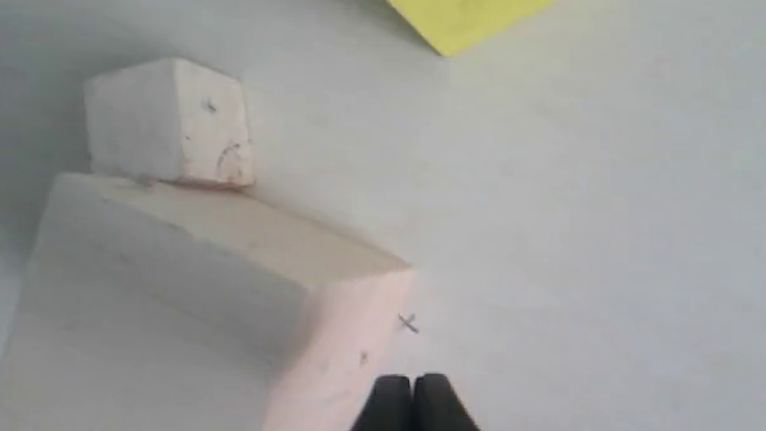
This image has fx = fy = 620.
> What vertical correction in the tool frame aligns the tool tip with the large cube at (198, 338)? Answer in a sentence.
Shift 0.3 cm up to line up.
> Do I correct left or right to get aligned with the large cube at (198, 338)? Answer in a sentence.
For the large cube at (198, 338), it's left.
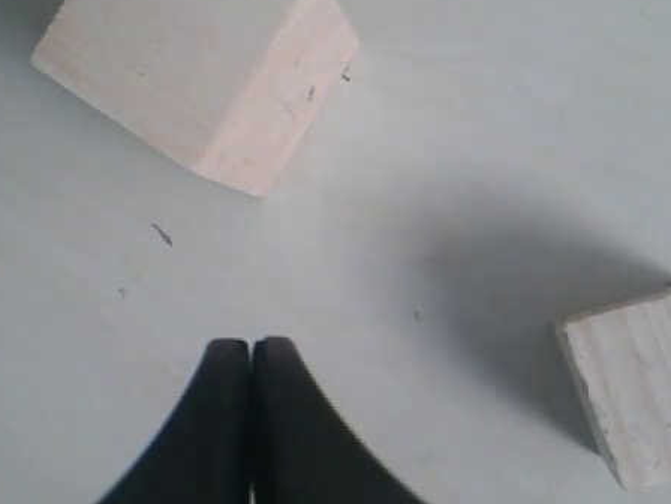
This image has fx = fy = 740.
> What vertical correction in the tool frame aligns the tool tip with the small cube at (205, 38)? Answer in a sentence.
Shift 3.4 cm up to line up.
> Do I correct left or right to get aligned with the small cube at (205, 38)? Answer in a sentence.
For the small cube at (205, 38), it's left.
